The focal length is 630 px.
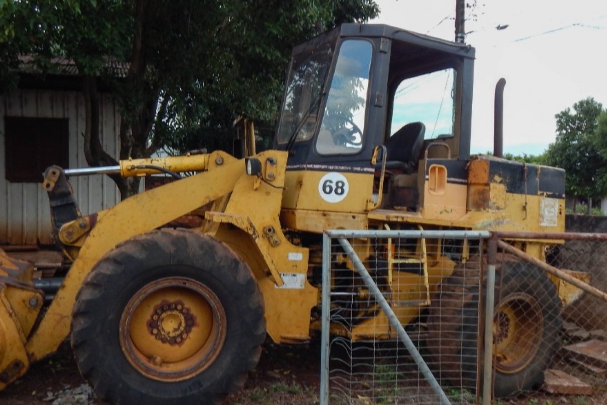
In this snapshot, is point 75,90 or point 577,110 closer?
point 75,90

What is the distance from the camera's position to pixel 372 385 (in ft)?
16.6

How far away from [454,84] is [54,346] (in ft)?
12.8

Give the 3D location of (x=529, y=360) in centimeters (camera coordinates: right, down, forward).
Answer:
(185, 129, 522)

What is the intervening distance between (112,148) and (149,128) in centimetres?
106

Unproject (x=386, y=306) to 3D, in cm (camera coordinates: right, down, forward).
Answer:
(49, 61, 376)

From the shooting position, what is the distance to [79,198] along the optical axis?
9833 millimetres

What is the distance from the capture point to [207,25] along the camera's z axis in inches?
335

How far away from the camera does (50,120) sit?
961 centimetres

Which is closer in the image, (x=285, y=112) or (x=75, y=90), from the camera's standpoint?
(x=285, y=112)

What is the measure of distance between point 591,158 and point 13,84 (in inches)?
716

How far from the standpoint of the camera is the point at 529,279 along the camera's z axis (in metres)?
5.25

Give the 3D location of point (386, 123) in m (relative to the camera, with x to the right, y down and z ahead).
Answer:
(0.81, -0.77, 6.19)

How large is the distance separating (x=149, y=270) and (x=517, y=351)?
3.15m

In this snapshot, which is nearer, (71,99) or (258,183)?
(258,183)

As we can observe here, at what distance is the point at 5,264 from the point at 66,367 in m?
1.09

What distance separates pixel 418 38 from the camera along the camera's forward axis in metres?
5.31

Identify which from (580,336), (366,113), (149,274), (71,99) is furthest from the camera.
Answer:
(71,99)

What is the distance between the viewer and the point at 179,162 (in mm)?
5190

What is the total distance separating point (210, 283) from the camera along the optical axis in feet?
14.2

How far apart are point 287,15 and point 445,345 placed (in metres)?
4.82

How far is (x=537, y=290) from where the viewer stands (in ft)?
17.4

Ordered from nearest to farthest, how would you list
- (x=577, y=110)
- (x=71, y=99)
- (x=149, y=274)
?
1. (x=149, y=274)
2. (x=71, y=99)
3. (x=577, y=110)
